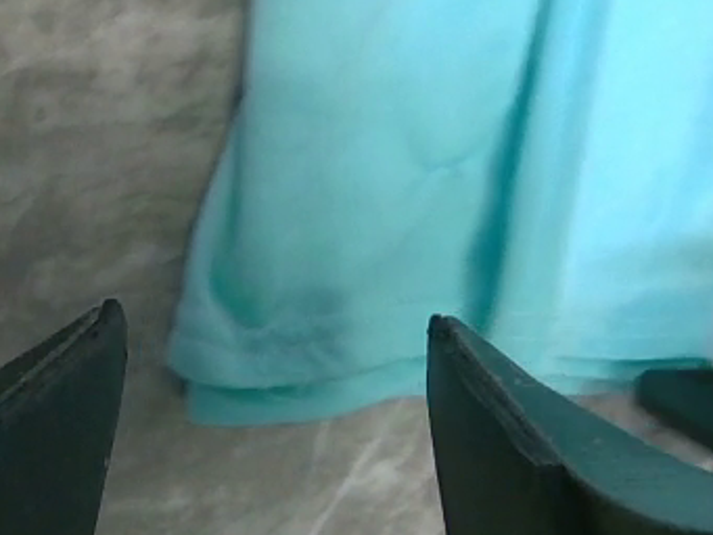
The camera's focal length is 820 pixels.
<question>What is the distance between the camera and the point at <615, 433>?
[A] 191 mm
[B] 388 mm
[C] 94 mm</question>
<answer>C</answer>
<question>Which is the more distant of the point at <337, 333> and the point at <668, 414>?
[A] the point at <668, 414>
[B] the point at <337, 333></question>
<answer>A</answer>
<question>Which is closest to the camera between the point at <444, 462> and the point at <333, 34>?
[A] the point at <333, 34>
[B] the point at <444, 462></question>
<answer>B</answer>
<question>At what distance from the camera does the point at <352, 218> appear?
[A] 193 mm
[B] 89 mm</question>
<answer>A</answer>
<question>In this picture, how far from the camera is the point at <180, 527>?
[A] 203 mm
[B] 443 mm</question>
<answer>A</answer>
